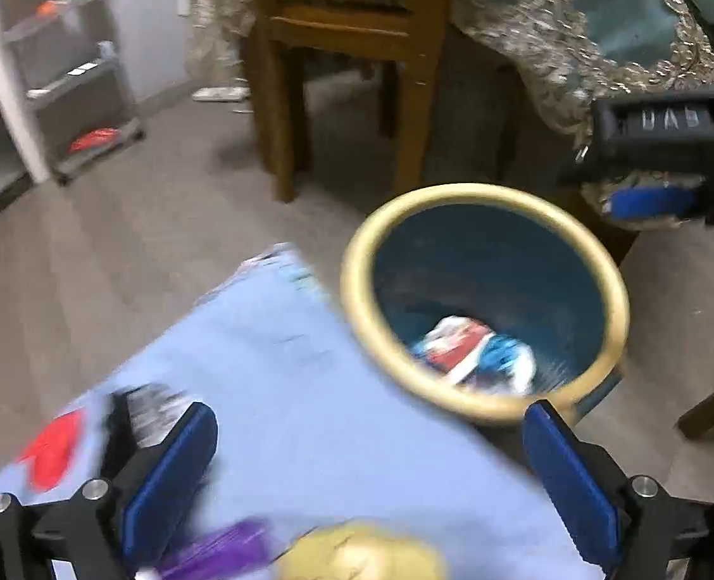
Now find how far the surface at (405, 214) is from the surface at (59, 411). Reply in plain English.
0.648 m

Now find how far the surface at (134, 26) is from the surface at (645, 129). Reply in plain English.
1.509 m

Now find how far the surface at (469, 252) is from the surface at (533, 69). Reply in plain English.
0.227 m

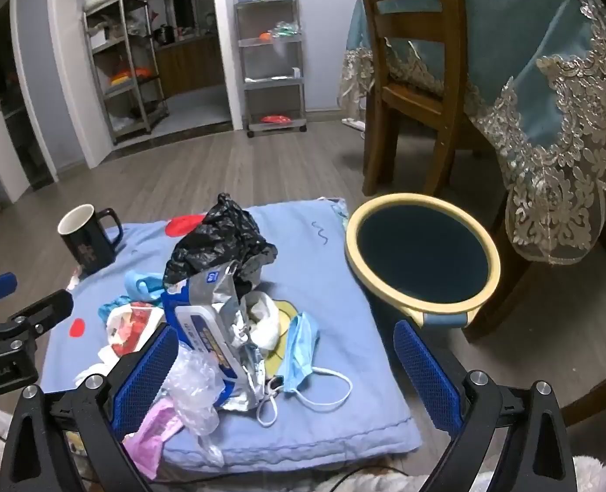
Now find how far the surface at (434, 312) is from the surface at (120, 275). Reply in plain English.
0.490 m

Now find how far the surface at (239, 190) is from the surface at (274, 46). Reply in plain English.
0.934 m

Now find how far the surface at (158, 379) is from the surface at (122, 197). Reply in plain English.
1.289 m

